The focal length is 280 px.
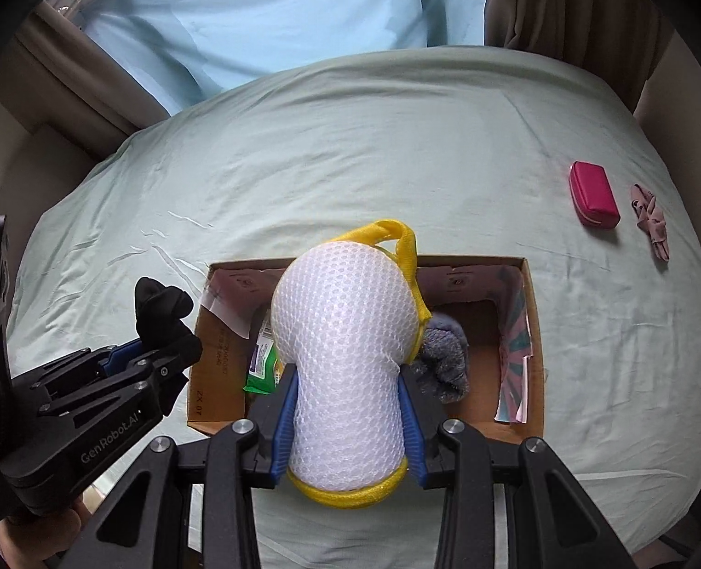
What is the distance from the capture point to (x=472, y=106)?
380 mm

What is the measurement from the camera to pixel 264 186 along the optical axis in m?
0.417

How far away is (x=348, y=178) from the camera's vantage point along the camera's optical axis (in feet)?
1.251

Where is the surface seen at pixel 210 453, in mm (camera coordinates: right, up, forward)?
(-38, -46, 60)

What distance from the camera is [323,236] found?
35.8cm

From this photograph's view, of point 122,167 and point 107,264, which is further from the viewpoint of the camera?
point 122,167

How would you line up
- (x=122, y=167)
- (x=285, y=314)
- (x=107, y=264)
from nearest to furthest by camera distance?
(x=285, y=314)
(x=107, y=264)
(x=122, y=167)

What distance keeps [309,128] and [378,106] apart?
12.7cm

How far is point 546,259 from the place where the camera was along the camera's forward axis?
10.94 inches

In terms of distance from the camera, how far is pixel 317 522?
234 millimetres

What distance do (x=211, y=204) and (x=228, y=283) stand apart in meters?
0.233

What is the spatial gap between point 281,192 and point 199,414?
1.054ft

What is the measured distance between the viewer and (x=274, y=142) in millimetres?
451

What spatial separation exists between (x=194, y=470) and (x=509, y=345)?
0.256 m

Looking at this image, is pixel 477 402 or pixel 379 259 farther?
pixel 477 402

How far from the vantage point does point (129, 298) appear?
421 mm

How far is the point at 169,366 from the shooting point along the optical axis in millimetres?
148

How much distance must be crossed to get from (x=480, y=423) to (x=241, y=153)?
560mm

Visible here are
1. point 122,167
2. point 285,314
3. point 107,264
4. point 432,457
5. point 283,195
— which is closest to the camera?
point 432,457

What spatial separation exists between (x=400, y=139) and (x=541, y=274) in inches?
10.85

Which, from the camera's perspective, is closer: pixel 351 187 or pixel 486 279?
pixel 486 279

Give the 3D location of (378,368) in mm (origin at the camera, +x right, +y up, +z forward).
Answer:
(10, -30, 99)

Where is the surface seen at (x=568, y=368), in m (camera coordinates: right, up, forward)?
(0.239, -0.088, 0.231)
